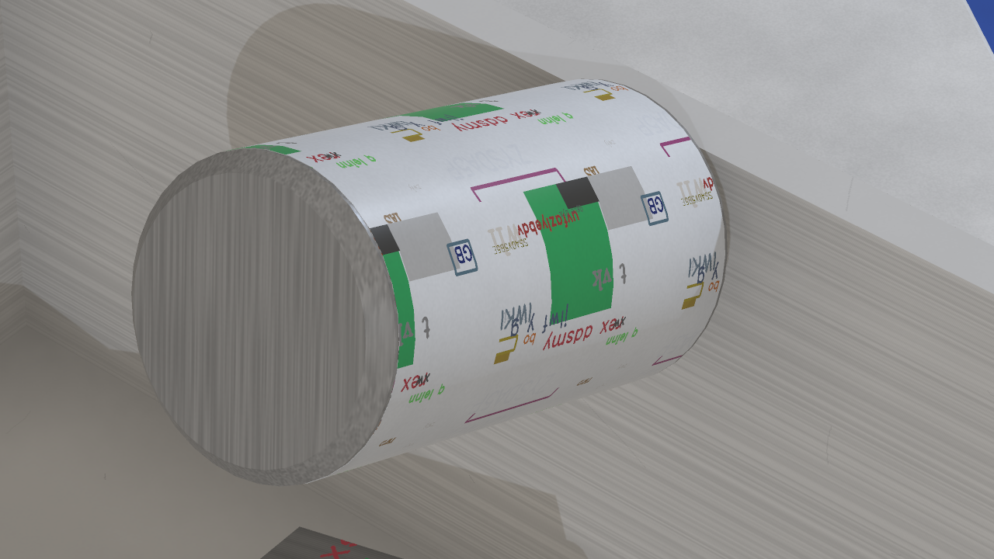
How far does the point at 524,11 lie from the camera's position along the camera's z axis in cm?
119.8

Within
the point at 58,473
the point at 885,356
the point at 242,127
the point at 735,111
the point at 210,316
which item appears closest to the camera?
the point at 210,316

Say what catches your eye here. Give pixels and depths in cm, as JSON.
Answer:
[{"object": "can", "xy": [424, 276], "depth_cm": 79.1}]

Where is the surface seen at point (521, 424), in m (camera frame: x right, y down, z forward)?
(0.006, 0.034, 0.970)

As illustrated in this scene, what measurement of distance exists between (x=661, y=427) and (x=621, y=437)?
0.01m

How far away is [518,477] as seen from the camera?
0.98 meters

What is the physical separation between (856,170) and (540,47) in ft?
0.84

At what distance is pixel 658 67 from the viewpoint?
1.18 meters

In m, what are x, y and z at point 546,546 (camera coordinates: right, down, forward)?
(0.012, 0.063, 0.989)

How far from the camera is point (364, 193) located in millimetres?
791

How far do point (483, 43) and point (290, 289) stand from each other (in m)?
0.13

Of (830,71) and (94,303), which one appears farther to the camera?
(830,71)

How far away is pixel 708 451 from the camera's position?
3.053 feet

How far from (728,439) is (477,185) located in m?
0.13

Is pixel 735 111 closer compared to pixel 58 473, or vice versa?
pixel 58 473

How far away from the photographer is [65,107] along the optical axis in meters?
1.02

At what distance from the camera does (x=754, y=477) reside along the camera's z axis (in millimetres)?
925

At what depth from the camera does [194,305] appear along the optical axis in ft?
2.65
